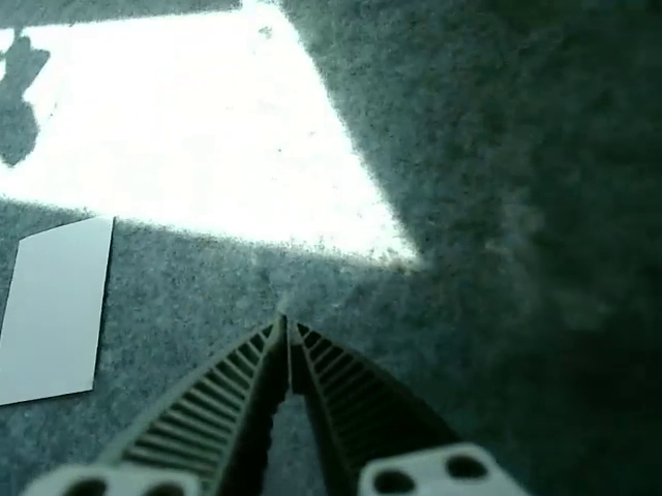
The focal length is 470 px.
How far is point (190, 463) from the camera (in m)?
0.08
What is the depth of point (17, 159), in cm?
28.2
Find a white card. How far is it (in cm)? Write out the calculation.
Location: (56, 309)
Opposite edges: (42, 399), (63, 225)
Size in pixels = √((63 − 42)² + (399 − 225)²) = 175 px
Actual size ≈ 8.6 cm
Distance from the camera = focal length × actual size / size in pixels = 470 × 8.6 / 175 = 23.1 cm
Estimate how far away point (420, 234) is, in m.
0.17
